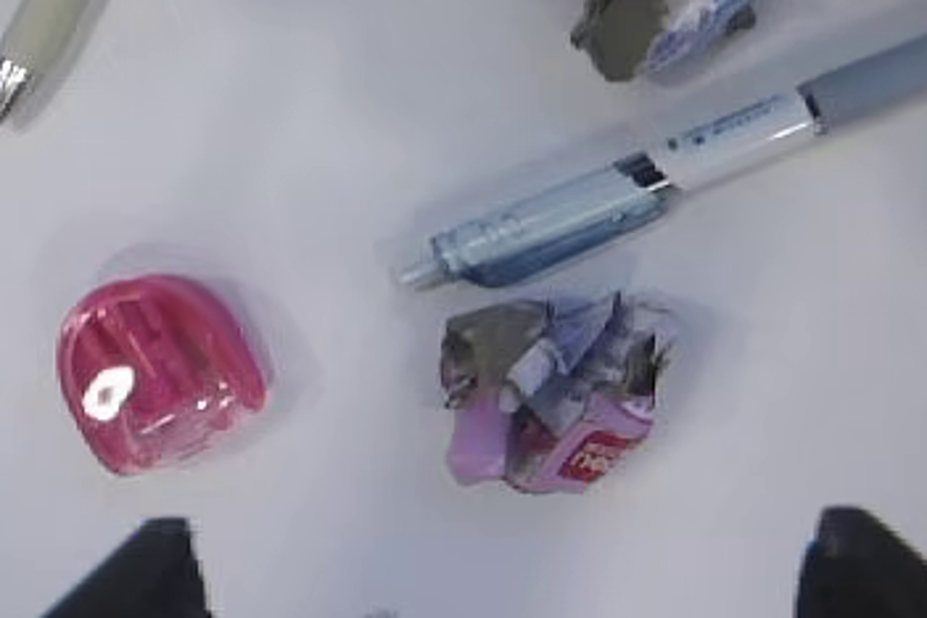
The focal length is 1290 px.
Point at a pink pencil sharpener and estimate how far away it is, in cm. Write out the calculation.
Location: (162, 373)
Opposite edges: (115, 284), (195, 453)
Span in pixels = √((195 - 115)² + (453 - 284)²) = 187 px
Physical span ≈ 3.9 cm
Depth = focal length × physical span / span in pixels = 1290 × 3.9 / 187 = 26.9 cm
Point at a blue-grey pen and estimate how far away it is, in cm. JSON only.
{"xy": [571, 220], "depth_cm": 27.1}
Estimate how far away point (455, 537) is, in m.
0.29
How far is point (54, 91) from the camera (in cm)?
28.7
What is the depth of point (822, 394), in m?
0.28
